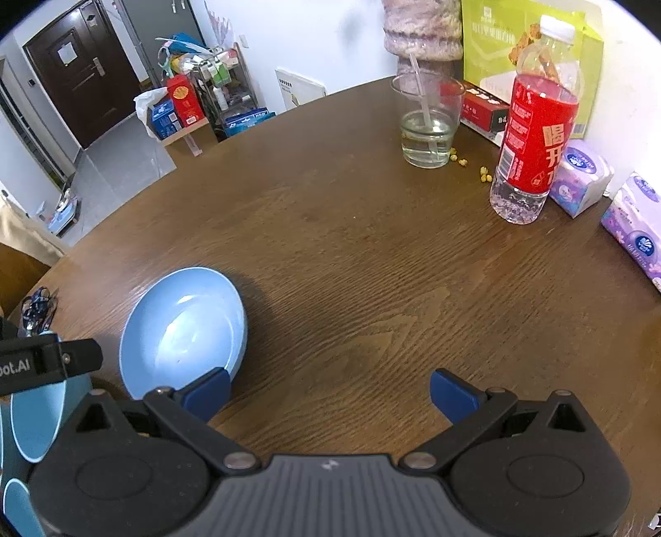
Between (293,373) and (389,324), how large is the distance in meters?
0.091

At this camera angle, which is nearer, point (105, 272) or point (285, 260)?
point (285, 260)

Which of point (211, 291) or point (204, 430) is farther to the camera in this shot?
point (211, 291)

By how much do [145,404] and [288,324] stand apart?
0.651 ft

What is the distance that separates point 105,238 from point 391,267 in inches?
17.67

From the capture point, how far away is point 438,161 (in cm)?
33.7

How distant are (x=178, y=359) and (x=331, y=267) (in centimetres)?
17.6

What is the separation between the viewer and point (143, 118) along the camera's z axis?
1445mm

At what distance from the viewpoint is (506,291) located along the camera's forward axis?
252 millimetres

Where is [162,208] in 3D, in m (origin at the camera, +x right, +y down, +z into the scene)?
(-0.255, -0.138, 0.399)

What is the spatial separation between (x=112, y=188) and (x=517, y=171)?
9.503 ft

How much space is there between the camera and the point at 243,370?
257 mm

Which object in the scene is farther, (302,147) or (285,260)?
(302,147)

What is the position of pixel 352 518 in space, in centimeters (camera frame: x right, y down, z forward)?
(0.3, 3.5, 4.1)

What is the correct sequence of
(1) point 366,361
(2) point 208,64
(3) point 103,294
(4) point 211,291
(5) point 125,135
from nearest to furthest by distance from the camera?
(1) point 366,361
(4) point 211,291
(3) point 103,294
(2) point 208,64
(5) point 125,135

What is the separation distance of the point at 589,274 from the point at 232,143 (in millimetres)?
546

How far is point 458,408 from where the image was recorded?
102 millimetres

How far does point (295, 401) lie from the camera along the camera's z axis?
23.8 centimetres

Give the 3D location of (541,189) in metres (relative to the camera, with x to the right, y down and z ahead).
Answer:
(0.205, -0.108, 0.233)

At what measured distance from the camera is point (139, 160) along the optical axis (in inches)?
86.30

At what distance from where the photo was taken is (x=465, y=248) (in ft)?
0.925

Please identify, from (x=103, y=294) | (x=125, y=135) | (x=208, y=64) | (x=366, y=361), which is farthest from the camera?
(x=125, y=135)

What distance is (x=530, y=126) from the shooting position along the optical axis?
18.6 cm
